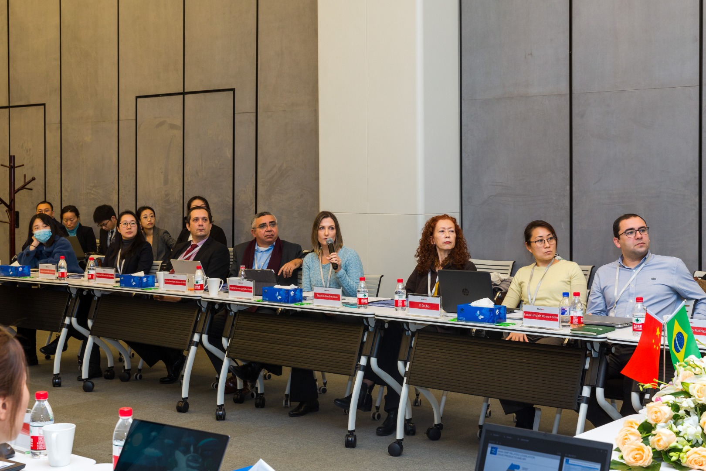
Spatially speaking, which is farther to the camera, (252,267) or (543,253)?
(252,267)

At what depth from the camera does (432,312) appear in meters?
3.96

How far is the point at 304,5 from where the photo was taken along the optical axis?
7.41 metres

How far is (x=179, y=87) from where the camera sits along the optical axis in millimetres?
8289

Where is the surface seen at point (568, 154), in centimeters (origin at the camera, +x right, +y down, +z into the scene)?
(177, -67, 618)

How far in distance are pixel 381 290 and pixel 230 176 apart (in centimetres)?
238

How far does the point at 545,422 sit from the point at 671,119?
266cm

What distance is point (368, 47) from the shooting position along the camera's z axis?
6418mm

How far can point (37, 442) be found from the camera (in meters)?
2.01

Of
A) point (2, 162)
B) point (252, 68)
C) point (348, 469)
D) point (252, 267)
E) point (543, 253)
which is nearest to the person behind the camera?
point (348, 469)

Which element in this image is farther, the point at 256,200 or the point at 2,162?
the point at 2,162

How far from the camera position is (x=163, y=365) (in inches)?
249

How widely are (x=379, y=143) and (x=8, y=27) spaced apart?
6.03 metres

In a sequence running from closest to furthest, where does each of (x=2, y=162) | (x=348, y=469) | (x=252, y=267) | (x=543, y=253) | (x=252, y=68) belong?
(x=348, y=469) < (x=543, y=253) < (x=252, y=267) < (x=252, y=68) < (x=2, y=162)

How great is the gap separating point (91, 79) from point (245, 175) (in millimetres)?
2569

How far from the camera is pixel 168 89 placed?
838 cm

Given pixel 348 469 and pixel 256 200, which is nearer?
pixel 348 469

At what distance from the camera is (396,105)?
629cm

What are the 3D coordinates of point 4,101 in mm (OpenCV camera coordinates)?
(-4554, -1744, 9781)

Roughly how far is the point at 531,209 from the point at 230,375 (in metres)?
2.86

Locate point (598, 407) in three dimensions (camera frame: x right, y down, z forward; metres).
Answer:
(1.19, 0.84, 3.65)

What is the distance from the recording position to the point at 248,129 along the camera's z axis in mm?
7832

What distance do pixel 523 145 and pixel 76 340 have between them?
470 cm
